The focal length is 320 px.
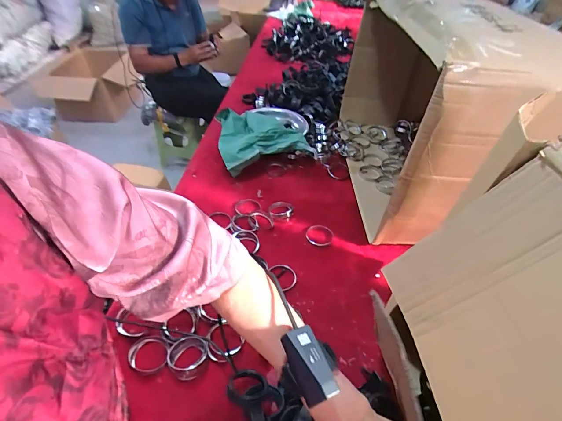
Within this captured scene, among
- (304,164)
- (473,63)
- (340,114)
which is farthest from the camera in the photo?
(340,114)

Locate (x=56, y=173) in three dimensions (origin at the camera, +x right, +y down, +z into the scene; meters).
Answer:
(-0.154, -0.025, 0.219)

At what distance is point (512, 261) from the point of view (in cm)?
32.1

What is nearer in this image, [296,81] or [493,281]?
[493,281]

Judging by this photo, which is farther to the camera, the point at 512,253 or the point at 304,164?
the point at 304,164

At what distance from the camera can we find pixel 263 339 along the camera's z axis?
13.88 inches

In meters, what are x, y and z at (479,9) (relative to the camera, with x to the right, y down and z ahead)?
(0.437, -0.444, 0.703)

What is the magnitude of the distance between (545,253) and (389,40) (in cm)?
94.9

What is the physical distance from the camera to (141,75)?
5.767ft

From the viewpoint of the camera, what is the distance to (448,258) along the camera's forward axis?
0.372 m

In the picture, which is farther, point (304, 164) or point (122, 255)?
point (304, 164)

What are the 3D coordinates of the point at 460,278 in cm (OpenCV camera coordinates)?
(20.1, 7.7, 35.8)

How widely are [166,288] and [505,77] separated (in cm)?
61.3

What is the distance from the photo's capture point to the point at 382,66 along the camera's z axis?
112.4 cm

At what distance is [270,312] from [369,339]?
0.374m

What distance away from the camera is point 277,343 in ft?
1.142

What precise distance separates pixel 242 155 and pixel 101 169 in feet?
2.464

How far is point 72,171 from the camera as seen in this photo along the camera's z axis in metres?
0.232

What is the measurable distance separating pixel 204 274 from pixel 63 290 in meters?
0.142

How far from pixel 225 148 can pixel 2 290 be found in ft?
2.782

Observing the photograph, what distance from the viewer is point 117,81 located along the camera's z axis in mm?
2178

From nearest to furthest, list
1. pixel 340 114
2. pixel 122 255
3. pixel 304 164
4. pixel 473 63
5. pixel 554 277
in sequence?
1. pixel 122 255
2. pixel 554 277
3. pixel 473 63
4. pixel 304 164
5. pixel 340 114

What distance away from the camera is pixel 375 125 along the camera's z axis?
1.245m
